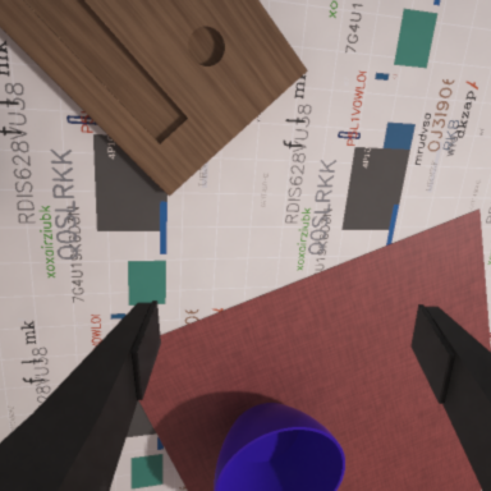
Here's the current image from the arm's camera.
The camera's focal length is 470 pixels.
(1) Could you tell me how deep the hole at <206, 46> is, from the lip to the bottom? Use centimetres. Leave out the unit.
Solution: 0.7
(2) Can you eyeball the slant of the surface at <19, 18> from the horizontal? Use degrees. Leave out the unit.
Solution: 0
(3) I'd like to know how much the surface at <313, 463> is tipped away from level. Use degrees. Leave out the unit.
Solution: 66
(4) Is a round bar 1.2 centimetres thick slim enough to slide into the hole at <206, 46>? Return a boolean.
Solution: True
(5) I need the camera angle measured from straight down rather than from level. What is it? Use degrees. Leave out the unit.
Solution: 26
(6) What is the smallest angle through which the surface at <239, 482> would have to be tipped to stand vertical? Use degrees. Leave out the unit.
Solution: 26
